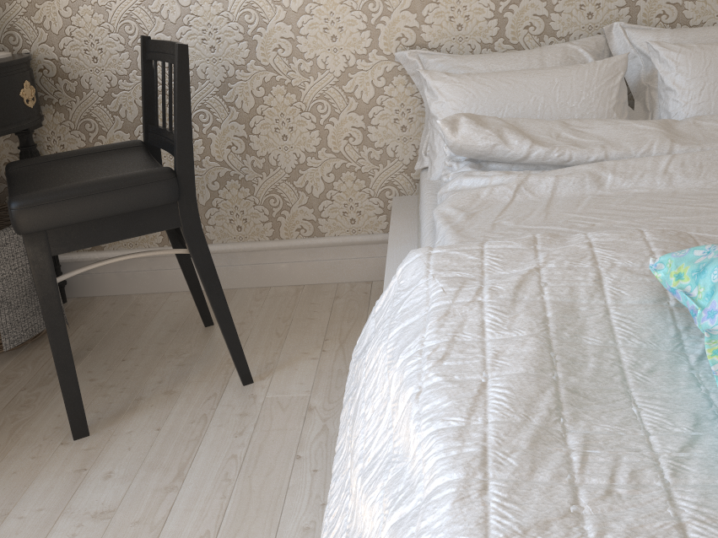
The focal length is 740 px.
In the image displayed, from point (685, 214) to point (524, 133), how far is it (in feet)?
1.48

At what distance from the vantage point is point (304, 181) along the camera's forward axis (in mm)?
2332

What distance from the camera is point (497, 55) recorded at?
2.01 metres

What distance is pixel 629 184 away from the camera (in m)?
1.55

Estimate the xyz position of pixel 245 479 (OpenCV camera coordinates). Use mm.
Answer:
(-232, 427, 1581)

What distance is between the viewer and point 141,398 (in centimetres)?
191

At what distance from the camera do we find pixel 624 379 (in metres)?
0.87

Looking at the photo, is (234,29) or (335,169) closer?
(234,29)

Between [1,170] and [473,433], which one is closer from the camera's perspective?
[473,433]

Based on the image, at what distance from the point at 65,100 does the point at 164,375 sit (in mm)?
946

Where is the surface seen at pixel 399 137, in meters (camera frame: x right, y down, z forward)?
(0.12, -0.40, 2.25)

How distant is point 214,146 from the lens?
2310mm

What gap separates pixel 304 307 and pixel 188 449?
2.30ft

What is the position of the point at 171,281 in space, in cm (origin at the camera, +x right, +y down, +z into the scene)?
(-62, 4, 249)

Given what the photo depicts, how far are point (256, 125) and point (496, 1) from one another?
808 mm

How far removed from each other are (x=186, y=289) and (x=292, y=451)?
3.29 ft

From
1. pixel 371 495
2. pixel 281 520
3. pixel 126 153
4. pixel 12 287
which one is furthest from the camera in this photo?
pixel 12 287

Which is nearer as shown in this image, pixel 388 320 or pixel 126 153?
pixel 388 320

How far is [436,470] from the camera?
0.76 m

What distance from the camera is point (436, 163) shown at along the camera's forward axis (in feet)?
6.26

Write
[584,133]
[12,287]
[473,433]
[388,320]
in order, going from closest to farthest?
[473,433] → [388,320] → [584,133] → [12,287]

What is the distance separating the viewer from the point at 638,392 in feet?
2.80

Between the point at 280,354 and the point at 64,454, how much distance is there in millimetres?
583
